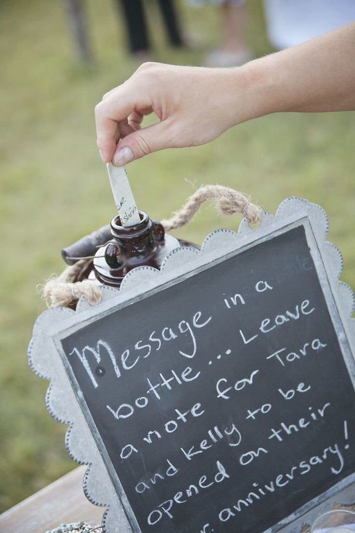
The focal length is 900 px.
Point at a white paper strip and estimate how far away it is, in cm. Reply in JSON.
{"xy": [123, 195], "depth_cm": 78.0}
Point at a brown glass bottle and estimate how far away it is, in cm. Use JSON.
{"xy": [132, 250], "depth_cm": 79.8}
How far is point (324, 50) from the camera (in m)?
0.849
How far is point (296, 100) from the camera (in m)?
0.870
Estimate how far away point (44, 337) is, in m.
0.722
